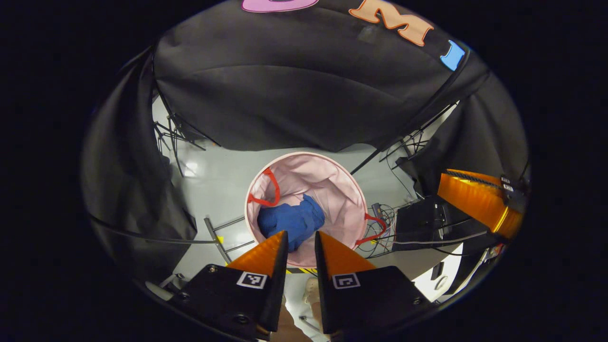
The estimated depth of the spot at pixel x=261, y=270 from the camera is 7.2 cm.
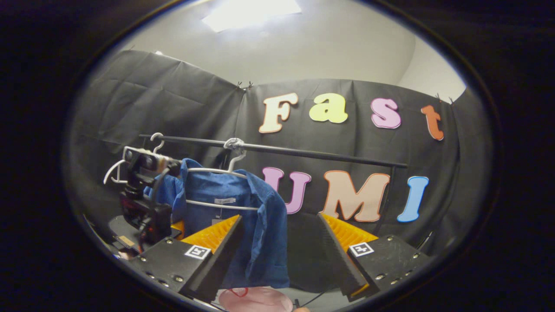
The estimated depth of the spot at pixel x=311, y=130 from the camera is 77.4 cm.
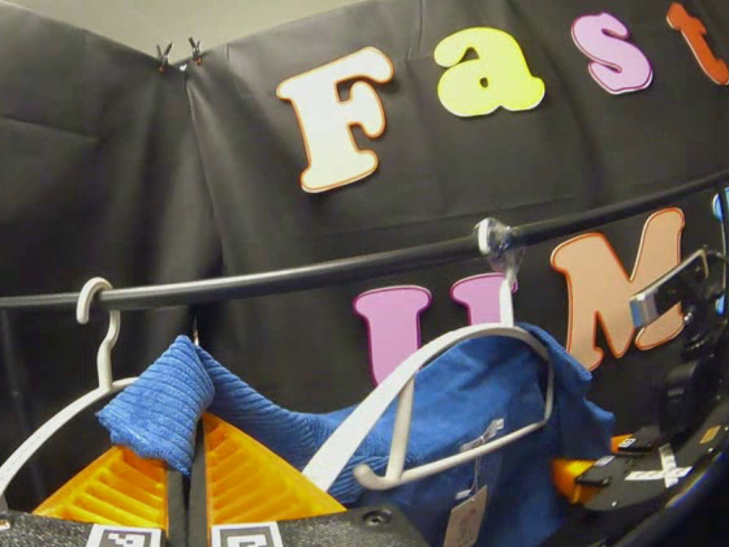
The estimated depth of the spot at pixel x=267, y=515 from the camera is 8.5 cm.
